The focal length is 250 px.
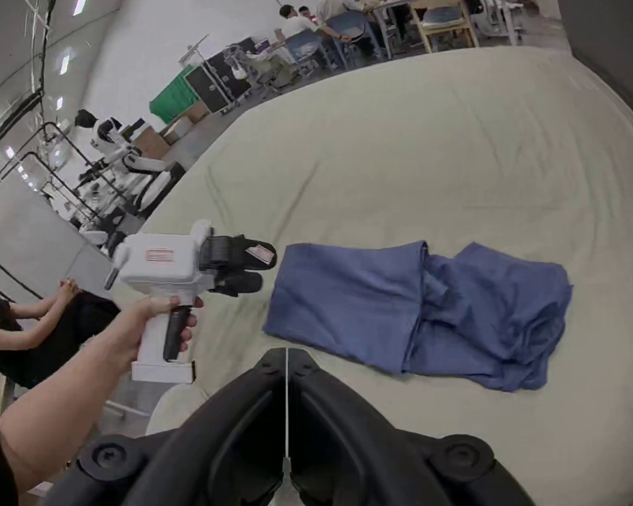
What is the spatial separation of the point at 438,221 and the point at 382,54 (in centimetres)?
344.3

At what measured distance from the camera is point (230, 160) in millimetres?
1009

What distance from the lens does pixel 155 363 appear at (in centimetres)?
25.8

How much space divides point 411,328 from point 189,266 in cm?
28.9

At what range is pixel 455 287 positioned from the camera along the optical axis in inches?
11.80

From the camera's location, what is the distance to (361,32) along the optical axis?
2.204 metres

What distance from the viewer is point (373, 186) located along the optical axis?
1.664 ft

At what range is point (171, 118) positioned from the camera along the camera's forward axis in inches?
274.27

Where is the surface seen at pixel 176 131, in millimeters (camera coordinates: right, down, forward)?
(-4022, -3577, 6122)

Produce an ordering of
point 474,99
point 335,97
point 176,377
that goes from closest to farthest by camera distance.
point 176,377 < point 474,99 < point 335,97

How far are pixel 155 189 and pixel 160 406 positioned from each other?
2587 millimetres

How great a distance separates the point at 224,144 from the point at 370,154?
971 millimetres

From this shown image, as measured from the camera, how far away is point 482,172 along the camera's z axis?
1.314ft

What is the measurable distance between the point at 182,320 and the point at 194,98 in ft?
28.561

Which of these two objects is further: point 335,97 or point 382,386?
point 335,97

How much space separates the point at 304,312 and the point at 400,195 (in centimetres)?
27.6

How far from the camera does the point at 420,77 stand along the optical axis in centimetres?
75.3

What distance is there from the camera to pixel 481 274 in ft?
0.946

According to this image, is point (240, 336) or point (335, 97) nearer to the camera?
point (240, 336)

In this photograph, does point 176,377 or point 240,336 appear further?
point 240,336

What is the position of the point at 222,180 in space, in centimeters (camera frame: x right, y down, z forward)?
(-35.5, -27.7, 90.4)

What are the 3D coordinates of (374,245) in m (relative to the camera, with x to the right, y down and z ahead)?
(0.098, -0.012, 0.420)

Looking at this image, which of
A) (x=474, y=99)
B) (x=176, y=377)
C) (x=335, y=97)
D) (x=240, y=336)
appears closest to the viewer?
(x=176, y=377)
